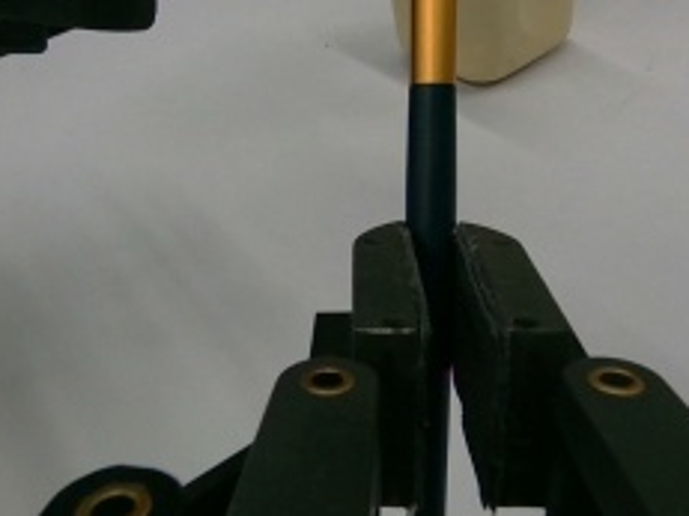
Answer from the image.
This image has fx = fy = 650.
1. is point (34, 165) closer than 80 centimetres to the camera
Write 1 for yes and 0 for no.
1
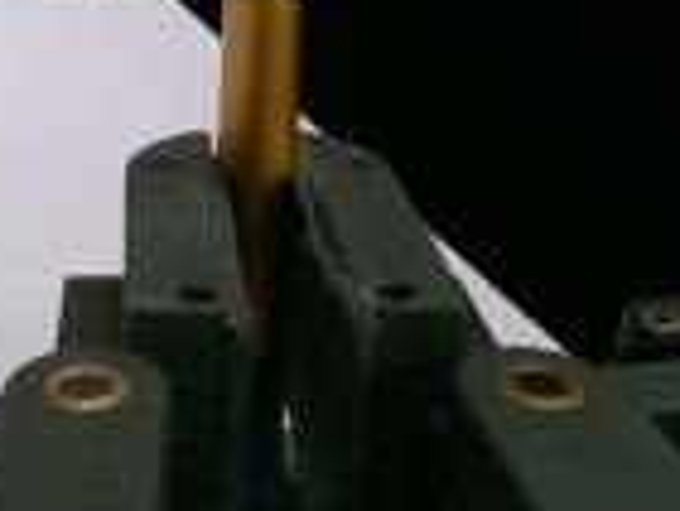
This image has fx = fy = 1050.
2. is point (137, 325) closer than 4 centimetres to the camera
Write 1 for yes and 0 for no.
0
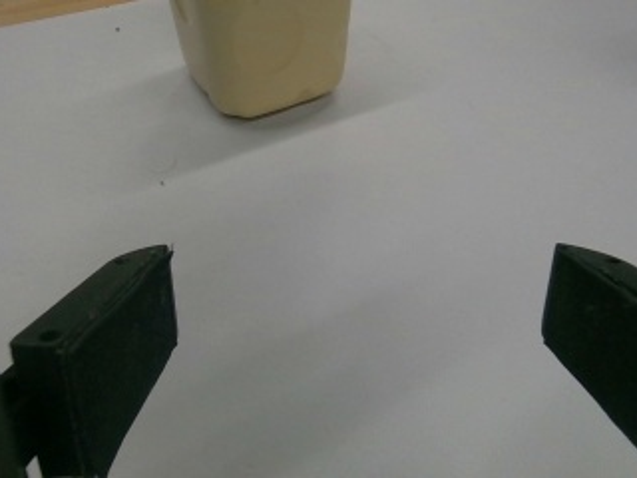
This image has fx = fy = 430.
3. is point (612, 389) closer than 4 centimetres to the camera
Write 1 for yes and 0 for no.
0
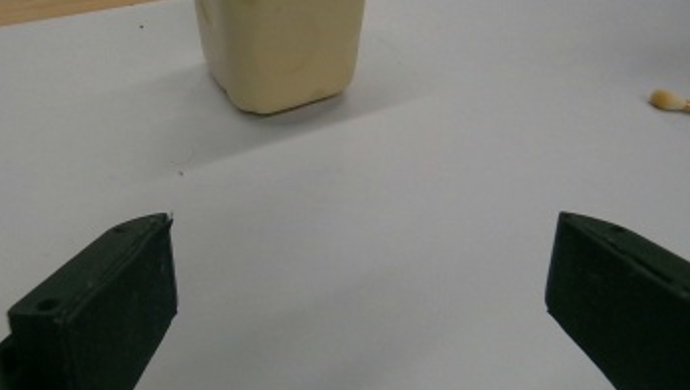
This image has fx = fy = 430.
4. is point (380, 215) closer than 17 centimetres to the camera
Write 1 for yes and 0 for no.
0
